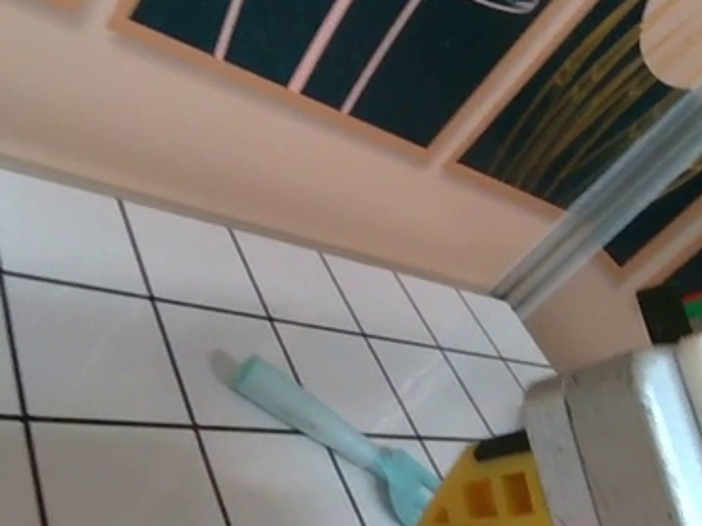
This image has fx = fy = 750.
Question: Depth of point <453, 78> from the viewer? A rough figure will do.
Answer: 0.65 m

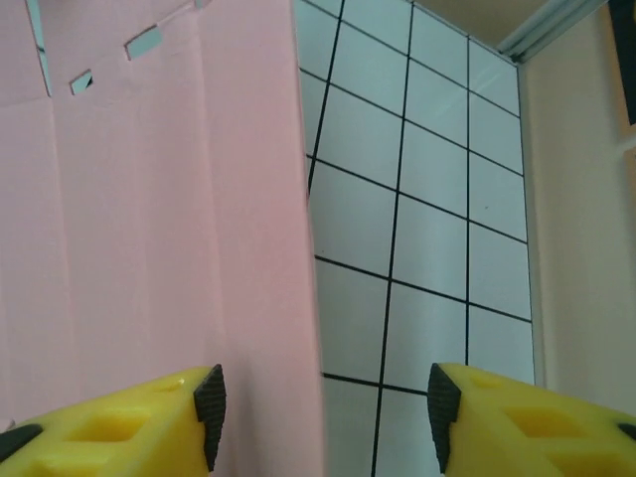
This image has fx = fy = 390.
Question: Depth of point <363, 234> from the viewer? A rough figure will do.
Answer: 0.39 m

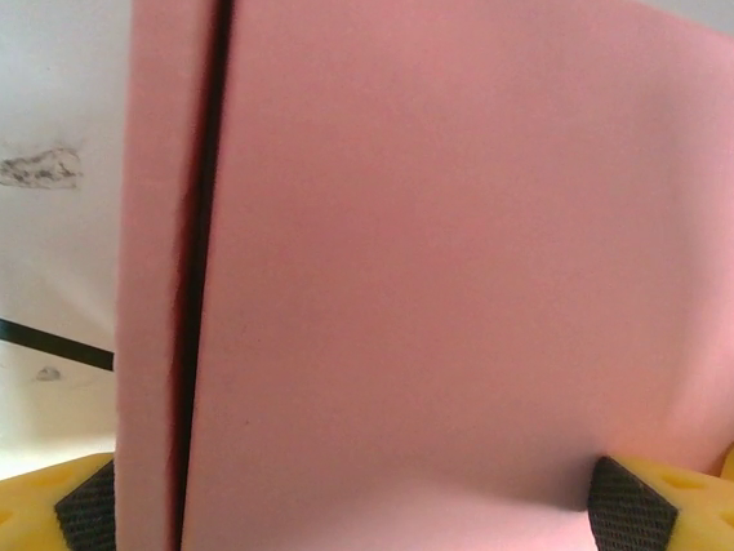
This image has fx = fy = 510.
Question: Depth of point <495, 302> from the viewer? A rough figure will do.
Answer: 0.07 m

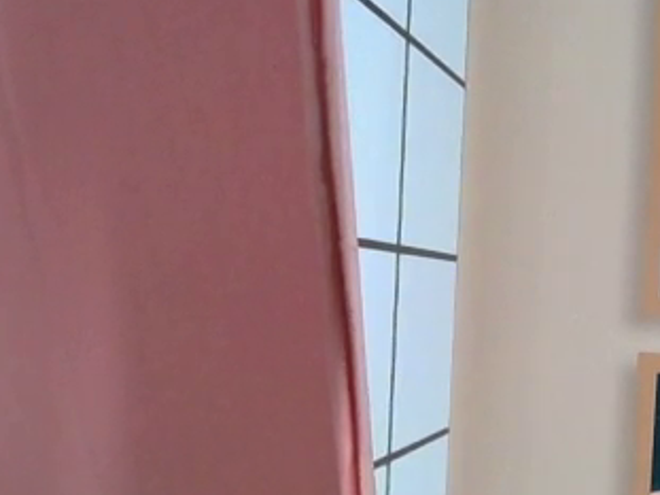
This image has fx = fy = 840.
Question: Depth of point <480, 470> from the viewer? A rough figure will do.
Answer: 0.50 m

